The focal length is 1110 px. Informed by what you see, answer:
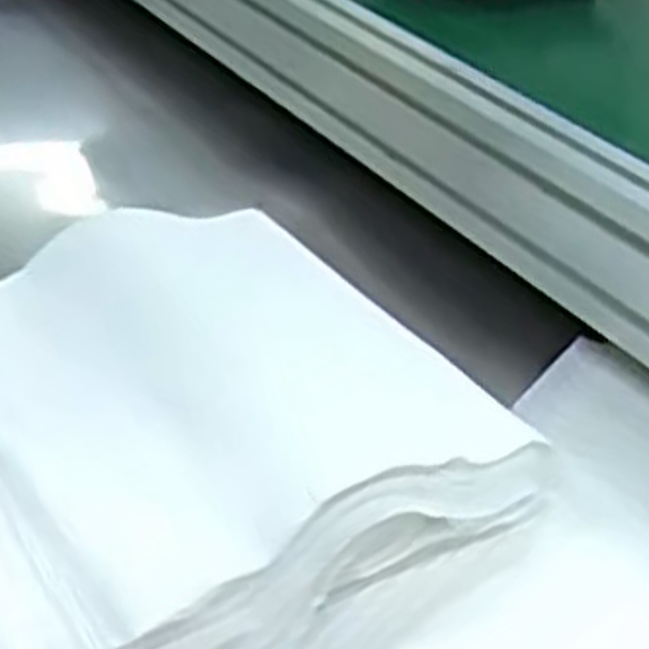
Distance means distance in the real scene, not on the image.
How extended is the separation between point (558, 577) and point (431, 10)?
502mm

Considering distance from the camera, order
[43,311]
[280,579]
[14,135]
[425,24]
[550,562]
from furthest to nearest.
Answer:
[14,135]
[425,24]
[43,311]
[550,562]
[280,579]

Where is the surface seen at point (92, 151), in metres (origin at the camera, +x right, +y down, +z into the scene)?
(-0.259, -0.194, 1.257)

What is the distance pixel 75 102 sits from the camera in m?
1.21

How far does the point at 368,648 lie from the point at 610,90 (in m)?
0.67

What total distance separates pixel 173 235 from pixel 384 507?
9.36 inches

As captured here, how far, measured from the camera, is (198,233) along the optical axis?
2.092 ft

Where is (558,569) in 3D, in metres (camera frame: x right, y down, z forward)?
(0.103, 0.108, 0.487)

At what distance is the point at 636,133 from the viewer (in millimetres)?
1006

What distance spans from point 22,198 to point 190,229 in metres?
0.68

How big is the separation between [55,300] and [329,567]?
245 millimetres

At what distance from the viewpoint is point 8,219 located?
1290 mm

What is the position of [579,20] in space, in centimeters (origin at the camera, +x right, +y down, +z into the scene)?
(21.2, -25.3, 90.4)

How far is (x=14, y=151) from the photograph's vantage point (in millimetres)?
1188

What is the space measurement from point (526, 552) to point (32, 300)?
289 mm

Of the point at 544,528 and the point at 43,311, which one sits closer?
the point at 544,528

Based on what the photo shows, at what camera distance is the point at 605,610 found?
0.47 m

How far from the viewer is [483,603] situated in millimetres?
467

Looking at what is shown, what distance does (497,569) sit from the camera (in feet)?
1.59

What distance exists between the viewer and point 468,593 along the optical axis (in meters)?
0.47

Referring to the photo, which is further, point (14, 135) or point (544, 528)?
point (14, 135)

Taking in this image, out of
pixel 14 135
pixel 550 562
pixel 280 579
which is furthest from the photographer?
pixel 14 135

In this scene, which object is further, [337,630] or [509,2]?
[509,2]
